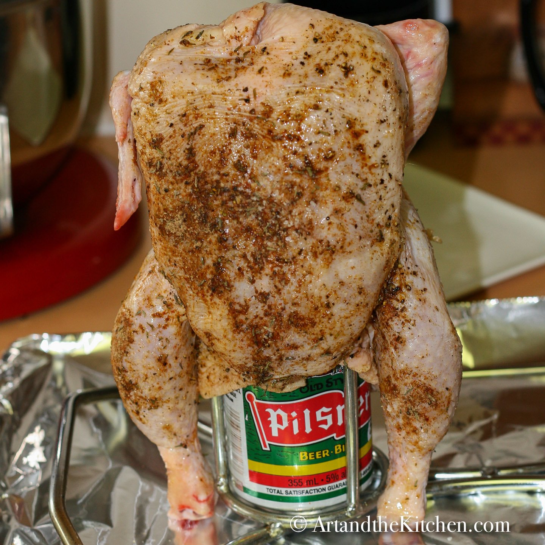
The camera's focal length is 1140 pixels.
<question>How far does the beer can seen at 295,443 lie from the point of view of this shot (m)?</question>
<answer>Maybe 0.514 meters.</answer>
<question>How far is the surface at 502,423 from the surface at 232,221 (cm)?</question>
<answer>approx 22.3 centimeters</answer>
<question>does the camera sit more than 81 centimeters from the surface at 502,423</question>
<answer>No</answer>
